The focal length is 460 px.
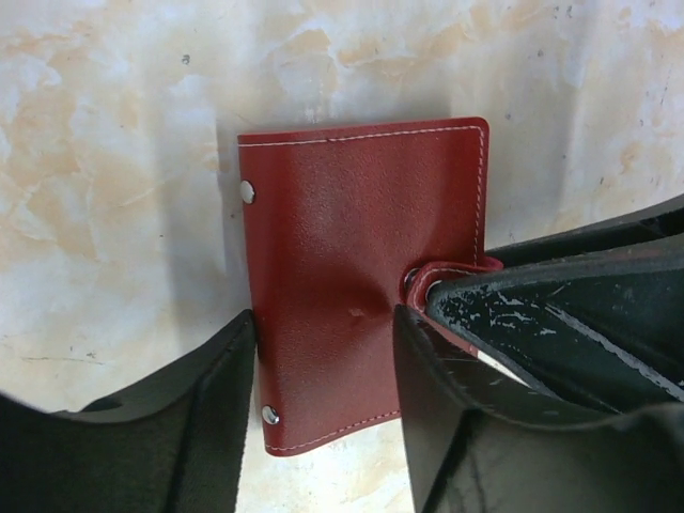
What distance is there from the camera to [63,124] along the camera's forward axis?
0.115 metres

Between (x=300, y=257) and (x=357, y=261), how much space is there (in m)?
0.018

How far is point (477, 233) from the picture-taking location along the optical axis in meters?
0.157

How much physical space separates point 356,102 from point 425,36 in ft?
0.108

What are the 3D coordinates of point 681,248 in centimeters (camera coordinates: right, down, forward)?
(8.1, -0.2, 11.2)

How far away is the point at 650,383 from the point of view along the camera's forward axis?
0.414ft

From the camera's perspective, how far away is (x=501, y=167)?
0.595 feet

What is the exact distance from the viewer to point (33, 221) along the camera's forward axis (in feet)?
0.386

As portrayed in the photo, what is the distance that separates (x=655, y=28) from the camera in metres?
0.197

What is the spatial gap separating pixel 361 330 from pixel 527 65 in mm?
116

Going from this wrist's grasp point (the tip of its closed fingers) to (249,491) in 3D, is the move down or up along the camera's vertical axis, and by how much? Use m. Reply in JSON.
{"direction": "down", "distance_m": 0.069}

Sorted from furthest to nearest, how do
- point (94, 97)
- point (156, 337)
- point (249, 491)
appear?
1. point (249, 491)
2. point (156, 337)
3. point (94, 97)

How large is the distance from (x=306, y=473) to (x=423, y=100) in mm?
147

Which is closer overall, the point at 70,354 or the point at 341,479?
the point at 70,354

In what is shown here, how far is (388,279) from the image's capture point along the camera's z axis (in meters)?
0.149

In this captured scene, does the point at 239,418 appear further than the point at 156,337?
No

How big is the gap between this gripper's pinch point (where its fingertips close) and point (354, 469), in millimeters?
82

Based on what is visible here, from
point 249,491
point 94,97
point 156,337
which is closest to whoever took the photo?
point 94,97

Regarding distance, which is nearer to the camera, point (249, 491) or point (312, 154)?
point (312, 154)

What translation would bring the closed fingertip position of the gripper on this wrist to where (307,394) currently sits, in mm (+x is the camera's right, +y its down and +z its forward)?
(-6, 26, 1)

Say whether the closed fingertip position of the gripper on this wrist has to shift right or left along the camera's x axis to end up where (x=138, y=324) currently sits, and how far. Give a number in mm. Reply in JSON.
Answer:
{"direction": "left", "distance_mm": 56}

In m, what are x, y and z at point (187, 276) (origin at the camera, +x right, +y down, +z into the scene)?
(-0.047, 0.006, 0.139)

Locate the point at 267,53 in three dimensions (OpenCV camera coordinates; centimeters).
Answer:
(-2.2, -5.9, 13.2)

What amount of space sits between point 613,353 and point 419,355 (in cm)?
6.2

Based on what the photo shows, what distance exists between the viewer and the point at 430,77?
0.515 feet

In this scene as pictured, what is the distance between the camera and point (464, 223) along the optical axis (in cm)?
15.4

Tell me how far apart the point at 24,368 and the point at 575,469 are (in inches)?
5.44
